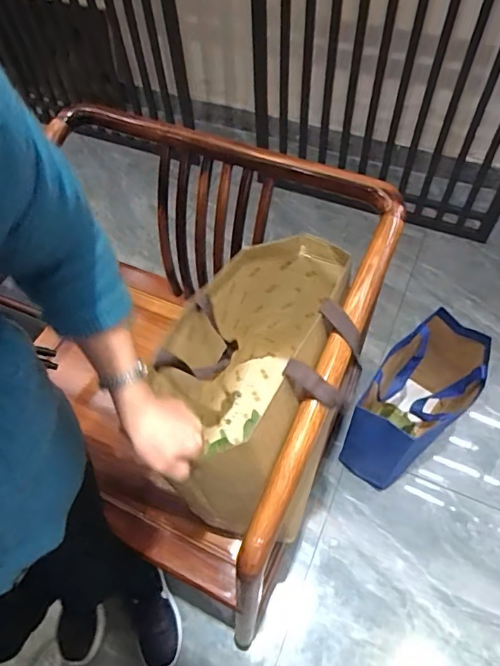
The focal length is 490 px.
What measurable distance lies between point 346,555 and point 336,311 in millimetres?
787

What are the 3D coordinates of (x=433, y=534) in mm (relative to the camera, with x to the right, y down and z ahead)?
(439, 483, 1175)

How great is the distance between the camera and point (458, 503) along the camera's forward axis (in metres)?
1.198

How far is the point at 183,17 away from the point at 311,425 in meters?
1.877

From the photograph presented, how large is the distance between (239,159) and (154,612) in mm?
933

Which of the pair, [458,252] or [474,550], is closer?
[474,550]

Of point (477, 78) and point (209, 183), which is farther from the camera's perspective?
point (477, 78)

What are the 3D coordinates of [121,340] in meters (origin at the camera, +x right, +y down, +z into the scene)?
(-0.123, 0.007, 0.462)

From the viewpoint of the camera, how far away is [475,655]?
1044mm

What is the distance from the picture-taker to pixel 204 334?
72.2 cm

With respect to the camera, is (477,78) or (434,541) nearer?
(434,541)

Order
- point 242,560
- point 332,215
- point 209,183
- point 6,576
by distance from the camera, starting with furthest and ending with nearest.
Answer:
1. point 332,215
2. point 209,183
3. point 242,560
4. point 6,576

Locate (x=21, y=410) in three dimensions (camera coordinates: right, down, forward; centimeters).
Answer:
(-19.8, 6.7, 42.0)

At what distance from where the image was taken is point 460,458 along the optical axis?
1.271 metres

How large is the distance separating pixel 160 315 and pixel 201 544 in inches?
18.46

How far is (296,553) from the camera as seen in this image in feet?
3.854

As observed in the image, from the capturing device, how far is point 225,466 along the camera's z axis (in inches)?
21.60

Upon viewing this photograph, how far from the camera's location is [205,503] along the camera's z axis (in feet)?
2.060

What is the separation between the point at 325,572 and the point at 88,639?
0.541 m

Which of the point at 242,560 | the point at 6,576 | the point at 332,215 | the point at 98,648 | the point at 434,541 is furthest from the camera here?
the point at 332,215

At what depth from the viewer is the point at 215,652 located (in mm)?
1075

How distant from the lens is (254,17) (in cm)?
165.0

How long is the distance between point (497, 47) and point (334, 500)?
1318 millimetres
